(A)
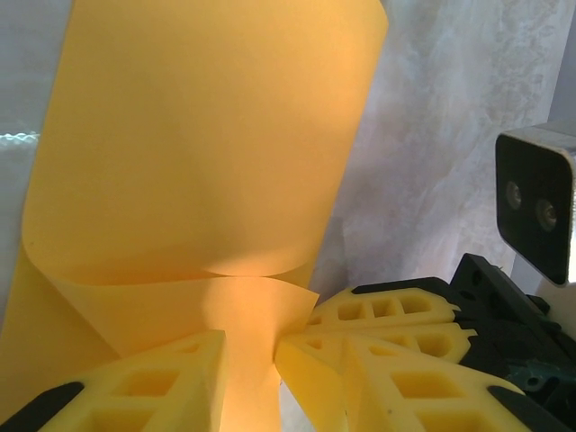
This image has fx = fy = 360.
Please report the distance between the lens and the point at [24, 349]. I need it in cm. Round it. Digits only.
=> 7
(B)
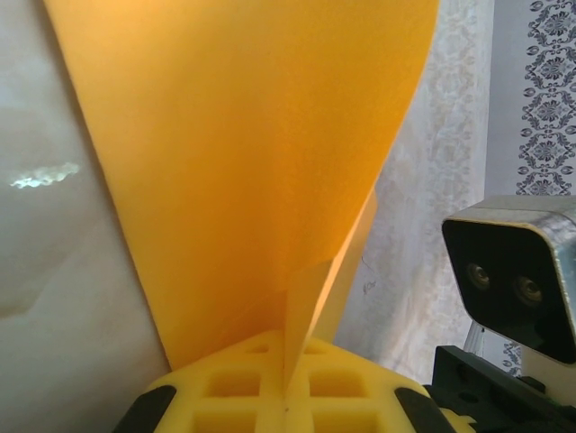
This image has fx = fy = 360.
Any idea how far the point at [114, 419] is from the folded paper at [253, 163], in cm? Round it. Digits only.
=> 6
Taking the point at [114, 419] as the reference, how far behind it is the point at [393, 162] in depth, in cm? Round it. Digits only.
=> 11
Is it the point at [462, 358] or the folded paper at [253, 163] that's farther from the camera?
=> point at [462, 358]
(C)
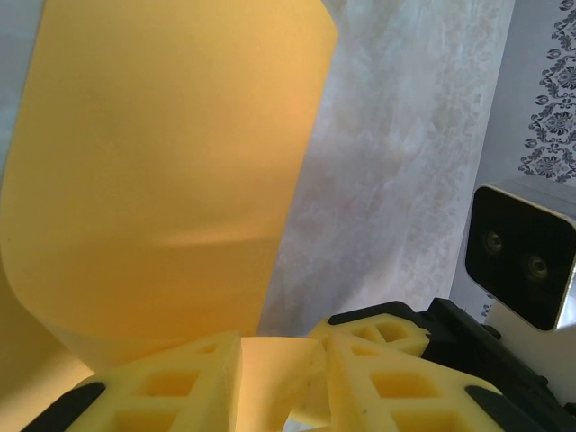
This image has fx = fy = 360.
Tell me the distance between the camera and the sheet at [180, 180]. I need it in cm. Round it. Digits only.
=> 10
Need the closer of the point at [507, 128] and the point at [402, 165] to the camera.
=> point at [402, 165]
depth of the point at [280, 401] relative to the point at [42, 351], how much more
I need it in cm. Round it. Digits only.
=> 3
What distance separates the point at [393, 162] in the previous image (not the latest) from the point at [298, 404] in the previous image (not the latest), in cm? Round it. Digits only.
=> 15
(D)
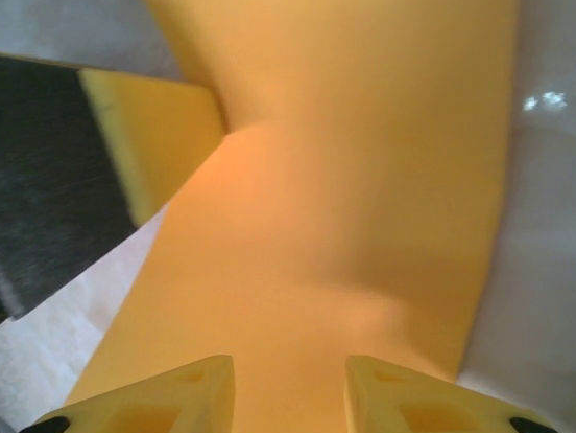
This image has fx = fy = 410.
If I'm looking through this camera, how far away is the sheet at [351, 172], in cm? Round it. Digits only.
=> 10
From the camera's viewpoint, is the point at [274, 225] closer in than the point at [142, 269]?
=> yes
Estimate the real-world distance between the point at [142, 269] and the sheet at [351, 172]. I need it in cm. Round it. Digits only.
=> 10
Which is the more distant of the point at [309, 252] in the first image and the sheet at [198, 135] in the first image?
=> point at [309, 252] in the first image
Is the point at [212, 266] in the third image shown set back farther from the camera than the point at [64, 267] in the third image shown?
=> yes
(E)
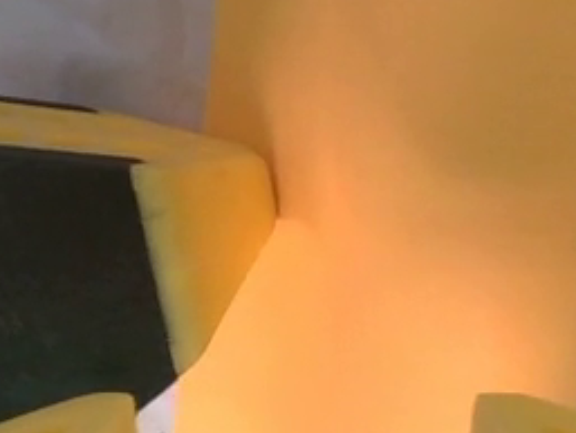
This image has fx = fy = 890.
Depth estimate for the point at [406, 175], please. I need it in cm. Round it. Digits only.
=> 15
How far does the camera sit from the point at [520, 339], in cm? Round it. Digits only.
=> 15
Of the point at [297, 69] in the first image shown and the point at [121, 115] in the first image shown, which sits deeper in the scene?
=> point at [297, 69] in the first image shown
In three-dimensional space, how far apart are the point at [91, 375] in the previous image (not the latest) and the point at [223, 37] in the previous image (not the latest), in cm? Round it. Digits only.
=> 20
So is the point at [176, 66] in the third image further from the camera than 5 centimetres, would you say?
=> yes
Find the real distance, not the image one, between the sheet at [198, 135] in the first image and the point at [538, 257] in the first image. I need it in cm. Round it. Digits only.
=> 10
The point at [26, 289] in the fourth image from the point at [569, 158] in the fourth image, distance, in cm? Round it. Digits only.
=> 10
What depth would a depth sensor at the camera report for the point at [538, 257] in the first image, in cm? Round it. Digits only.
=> 10
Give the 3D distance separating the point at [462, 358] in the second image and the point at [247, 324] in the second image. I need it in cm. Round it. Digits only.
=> 8
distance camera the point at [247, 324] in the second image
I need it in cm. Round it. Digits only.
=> 9
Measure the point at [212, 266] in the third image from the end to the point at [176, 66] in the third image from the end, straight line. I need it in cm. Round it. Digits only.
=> 6
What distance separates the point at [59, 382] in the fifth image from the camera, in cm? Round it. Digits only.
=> 12
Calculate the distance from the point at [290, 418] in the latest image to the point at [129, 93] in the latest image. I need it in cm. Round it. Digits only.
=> 7
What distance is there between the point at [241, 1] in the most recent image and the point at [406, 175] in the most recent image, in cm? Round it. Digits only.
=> 4
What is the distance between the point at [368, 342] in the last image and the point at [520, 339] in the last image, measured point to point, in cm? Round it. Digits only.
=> 3
